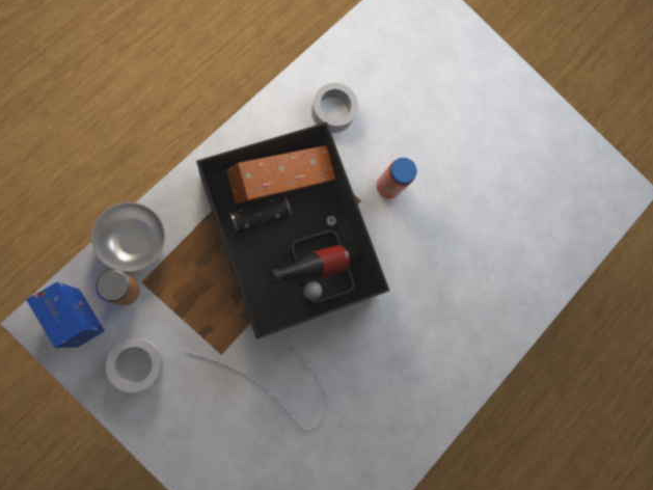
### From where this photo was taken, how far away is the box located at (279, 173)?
approximately 1.24 m

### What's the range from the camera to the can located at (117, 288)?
approximately 1.15 m

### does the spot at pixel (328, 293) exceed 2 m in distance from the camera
no

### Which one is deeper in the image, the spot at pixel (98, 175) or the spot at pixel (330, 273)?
the spot at pixel (98, 175)

